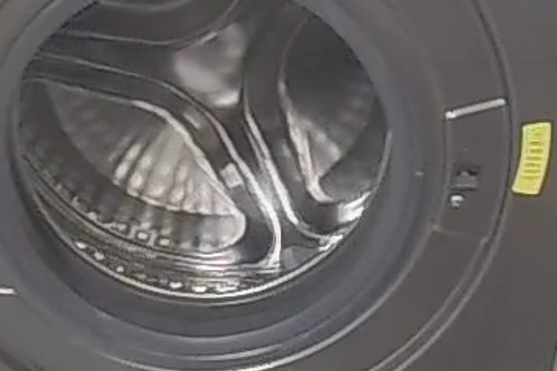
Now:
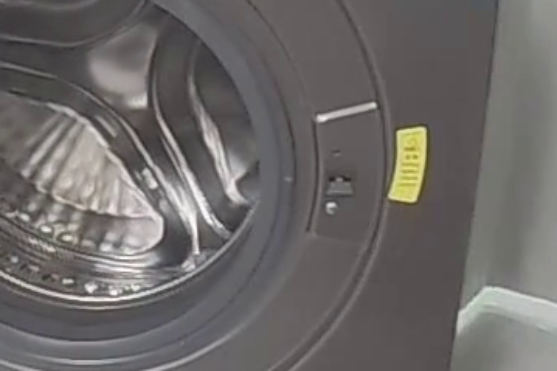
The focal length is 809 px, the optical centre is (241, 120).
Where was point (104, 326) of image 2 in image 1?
[218, 322]
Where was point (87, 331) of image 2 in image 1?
[202, 327]
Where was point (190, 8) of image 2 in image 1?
[332, 7]
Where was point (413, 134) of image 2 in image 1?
[538, 129]
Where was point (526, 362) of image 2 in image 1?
out of view
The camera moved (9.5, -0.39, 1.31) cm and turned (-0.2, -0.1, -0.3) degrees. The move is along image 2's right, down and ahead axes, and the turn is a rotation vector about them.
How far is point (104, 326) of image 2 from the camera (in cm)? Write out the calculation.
Same point in image 1: (218, 322)
Lens distortion: too large to triangulate
Depth by eye ~ 63.1 cm
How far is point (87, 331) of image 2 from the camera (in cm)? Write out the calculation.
Same point in image 1: (202, 327)
Lens distortion: too large to triangulate
Depth by eye ~ 62.5 cm
